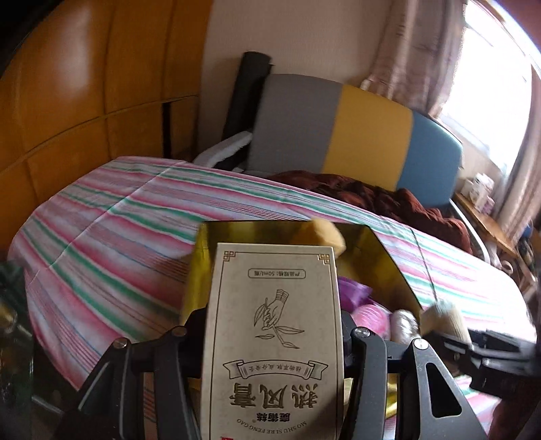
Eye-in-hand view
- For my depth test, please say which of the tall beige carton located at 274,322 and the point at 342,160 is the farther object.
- The point at 342,160.
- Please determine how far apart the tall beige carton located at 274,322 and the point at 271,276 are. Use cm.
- 2.0cm.
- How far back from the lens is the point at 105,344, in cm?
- 16.4cm.
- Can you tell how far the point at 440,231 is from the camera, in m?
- 0.525m.
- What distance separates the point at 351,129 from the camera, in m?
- 0.812m.
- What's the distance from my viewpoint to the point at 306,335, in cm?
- 7.1cm.
